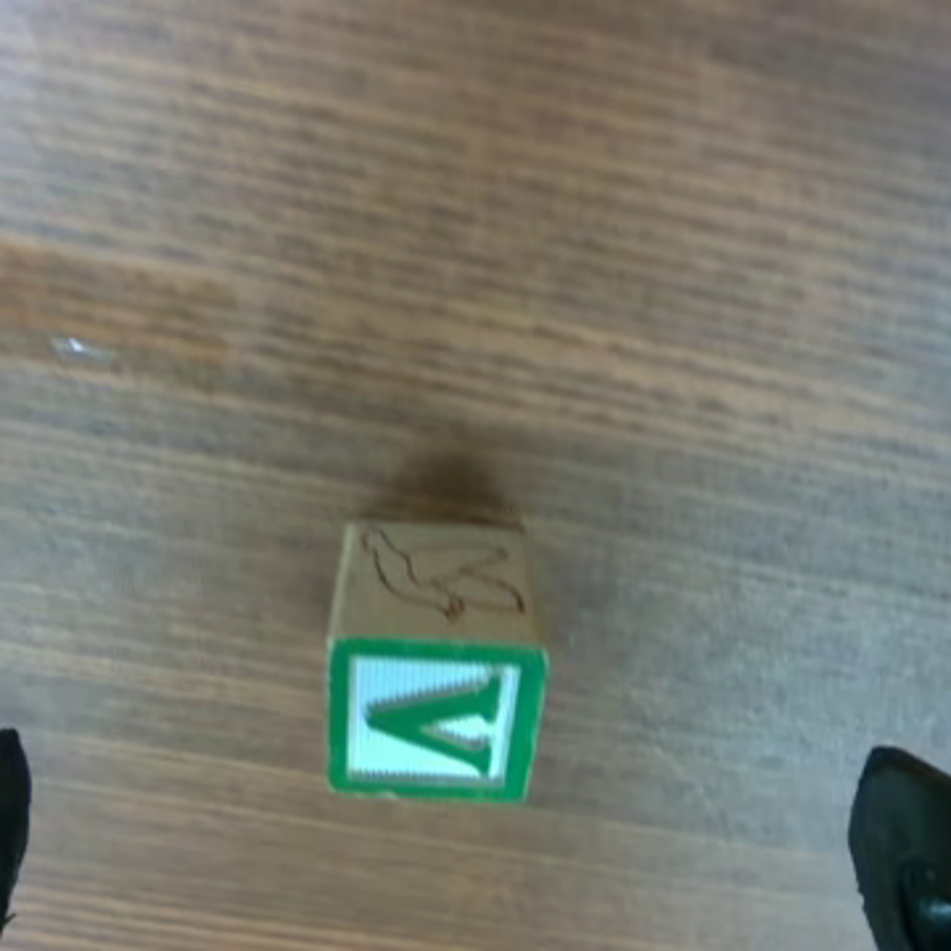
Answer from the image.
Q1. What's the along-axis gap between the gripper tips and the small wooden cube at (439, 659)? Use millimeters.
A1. 22

